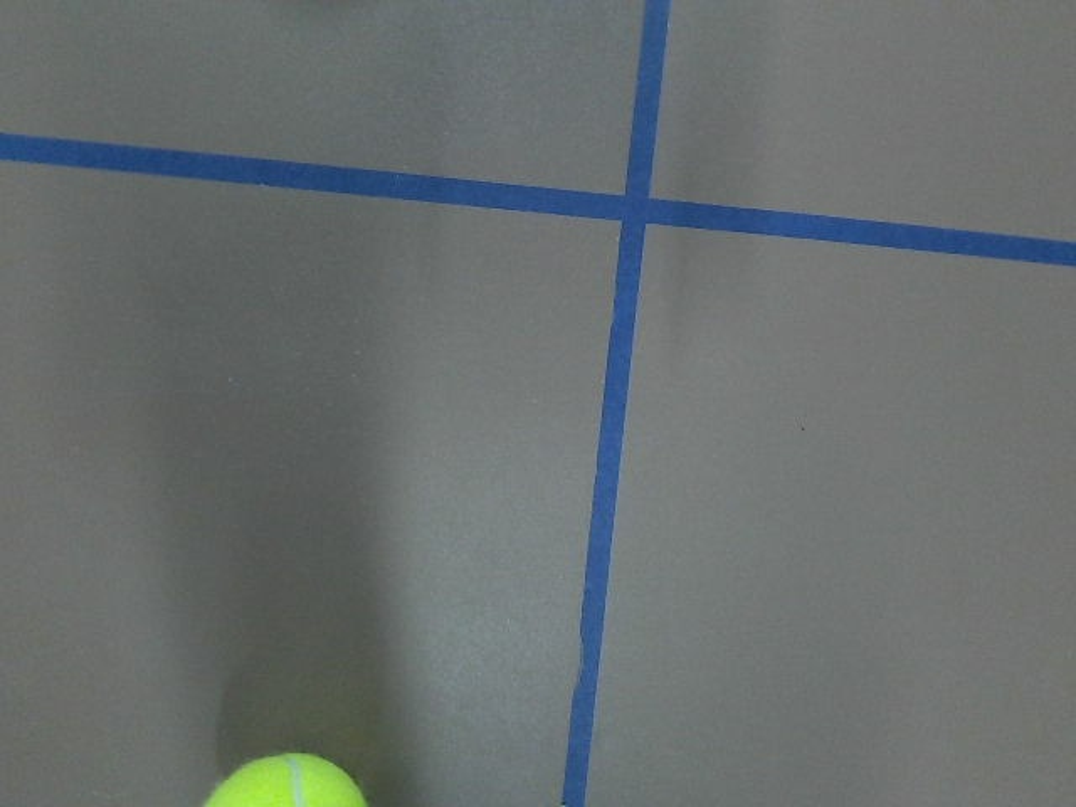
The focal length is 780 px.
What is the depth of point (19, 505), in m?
0.315
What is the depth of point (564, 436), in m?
0.327
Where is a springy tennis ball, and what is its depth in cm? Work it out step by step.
Pixel: (290, 780)
Endpoints: (224, 780), (352, 780)
Size in the image = 352 - 224 = 128 px
Actual size ≈ 4.9 cm
Distance = focal length * actual size / size in the image = 780 * 4.9 / 128 = 29.9 cm
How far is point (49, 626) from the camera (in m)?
0.322
